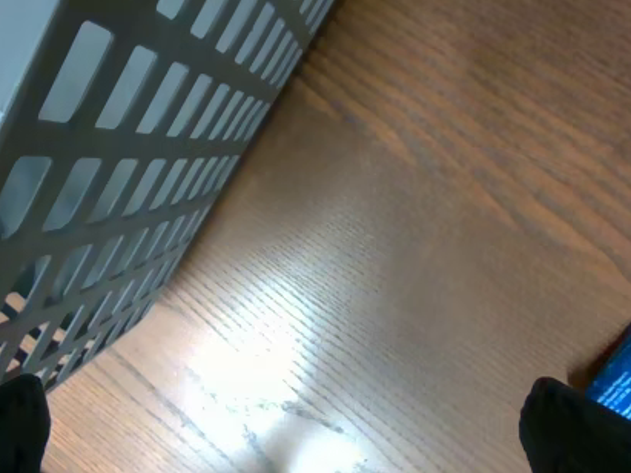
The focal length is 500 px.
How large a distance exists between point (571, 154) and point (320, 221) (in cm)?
16.2

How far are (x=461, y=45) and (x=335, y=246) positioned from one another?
0.500ft

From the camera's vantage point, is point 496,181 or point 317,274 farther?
point 317,274

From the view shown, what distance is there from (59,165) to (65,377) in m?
0.176

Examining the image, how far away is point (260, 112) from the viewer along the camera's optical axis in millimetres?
296

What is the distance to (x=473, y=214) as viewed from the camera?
1.075 ft

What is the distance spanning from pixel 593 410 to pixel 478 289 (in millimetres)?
259

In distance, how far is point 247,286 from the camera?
0.362 m

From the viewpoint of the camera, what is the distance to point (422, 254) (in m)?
0.336

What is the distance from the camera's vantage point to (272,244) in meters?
0.355

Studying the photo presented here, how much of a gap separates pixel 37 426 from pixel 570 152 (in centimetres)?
31.6

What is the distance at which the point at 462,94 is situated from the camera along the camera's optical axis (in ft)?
1.054

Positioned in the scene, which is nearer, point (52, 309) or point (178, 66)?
point (178, 66)

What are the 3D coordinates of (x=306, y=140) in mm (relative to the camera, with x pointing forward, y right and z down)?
(343, -7, -66)

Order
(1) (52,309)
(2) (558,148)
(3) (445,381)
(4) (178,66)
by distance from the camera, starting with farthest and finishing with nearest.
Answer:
(3) (445,381) → (2) (558,148) → (1) (52,309) → (4) (178,66)

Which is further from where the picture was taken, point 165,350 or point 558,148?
point 165,350

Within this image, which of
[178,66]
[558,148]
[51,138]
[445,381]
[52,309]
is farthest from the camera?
[445,381]

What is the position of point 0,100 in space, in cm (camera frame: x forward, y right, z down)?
(8.9, -5.9, -2.6)

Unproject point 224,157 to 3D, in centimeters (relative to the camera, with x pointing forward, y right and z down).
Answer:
(28.2, -5.2, -4.5)

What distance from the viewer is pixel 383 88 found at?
0.330m

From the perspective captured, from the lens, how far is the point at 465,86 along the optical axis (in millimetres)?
320

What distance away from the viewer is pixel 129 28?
0.114 meters

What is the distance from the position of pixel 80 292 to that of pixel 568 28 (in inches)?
12.15
